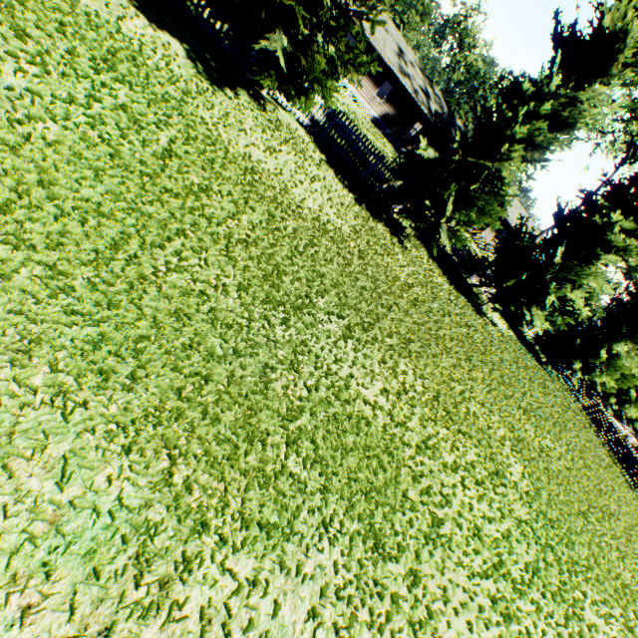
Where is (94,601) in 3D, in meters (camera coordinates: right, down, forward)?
(-1.39, 1.75, 1.98)

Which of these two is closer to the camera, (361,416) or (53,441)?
(53,441)

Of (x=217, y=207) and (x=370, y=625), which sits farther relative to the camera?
(x=217, y=207)

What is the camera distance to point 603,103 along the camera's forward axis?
9031 millimetres

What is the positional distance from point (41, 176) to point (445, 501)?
6738 mm

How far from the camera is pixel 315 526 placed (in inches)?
131

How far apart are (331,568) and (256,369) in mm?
2193

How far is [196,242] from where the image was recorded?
4371mm

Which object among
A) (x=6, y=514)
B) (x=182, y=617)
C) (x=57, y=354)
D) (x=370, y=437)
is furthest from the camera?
(x=370, y=437)

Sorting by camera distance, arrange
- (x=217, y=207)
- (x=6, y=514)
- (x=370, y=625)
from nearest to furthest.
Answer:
(x=6, y=514) < (x=370, y=625) < (x=217, y=207)

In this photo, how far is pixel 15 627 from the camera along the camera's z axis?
1.74 m

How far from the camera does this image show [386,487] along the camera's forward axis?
4.29m

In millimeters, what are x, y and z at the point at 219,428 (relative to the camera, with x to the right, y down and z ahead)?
(-976, 1074, 3139)

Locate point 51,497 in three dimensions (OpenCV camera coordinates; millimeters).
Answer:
(-1731, 1157, 2062)

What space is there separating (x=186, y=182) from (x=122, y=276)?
2.36 m

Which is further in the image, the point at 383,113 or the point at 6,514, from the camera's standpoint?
the point at 383,113

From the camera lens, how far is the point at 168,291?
142 inches

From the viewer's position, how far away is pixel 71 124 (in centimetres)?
397

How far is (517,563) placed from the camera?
5.58 meters

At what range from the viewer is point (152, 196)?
170 inches

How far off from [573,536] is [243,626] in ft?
31.0

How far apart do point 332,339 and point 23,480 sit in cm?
410

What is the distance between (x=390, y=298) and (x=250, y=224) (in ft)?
13.9
